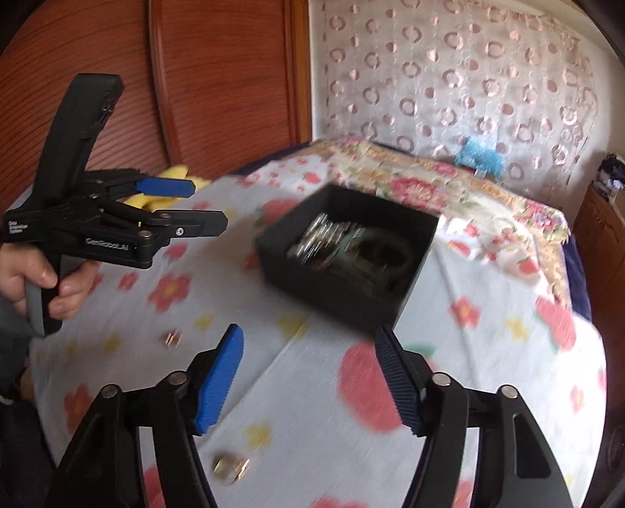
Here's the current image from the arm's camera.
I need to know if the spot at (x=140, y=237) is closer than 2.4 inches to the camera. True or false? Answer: False.
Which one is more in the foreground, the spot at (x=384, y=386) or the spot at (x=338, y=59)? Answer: The spot at (x=384, y=386).
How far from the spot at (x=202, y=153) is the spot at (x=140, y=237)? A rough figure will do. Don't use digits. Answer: Thirty-six inches.
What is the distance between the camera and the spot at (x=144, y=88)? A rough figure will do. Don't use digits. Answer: Twenty-two inches.
